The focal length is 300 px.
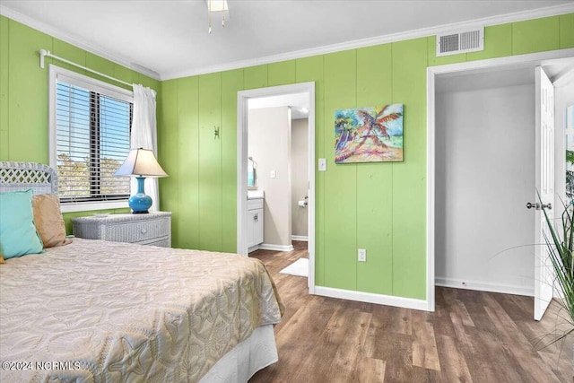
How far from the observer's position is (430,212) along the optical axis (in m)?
2.68

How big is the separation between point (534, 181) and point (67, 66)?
15.4 ft

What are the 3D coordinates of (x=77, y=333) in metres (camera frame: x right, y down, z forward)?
(-0.58, 0.39, 0.84)

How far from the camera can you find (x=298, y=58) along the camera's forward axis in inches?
124

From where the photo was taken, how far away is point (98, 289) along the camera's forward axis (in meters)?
1.20

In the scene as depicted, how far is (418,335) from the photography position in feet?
7.29

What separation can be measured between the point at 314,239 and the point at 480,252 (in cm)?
182

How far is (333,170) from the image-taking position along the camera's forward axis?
119 inches

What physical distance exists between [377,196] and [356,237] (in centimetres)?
44

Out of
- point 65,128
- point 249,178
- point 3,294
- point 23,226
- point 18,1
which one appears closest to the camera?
point 3,294

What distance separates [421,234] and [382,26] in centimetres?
185

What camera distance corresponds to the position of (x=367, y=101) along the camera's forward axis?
288 cm

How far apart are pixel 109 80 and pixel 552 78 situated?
4.15 metres

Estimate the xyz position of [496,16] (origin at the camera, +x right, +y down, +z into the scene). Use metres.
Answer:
(1.68, -1.41, 2.45)

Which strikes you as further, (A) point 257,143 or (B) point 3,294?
(A) point 257,143

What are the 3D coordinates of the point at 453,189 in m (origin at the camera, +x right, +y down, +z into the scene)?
(1.85, -0.02, 3.38)

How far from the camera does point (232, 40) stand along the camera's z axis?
2.88 meters

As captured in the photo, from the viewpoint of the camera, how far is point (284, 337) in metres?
2.19

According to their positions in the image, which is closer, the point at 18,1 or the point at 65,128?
the point at 18,1

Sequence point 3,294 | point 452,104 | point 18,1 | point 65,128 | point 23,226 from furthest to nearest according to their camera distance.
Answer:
point 452,104, point 65,128, point 18,1, point 23,226, point 3,294

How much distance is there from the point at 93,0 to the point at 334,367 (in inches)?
119

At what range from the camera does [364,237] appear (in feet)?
9.55

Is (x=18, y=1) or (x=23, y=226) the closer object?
(x=23, y=226)
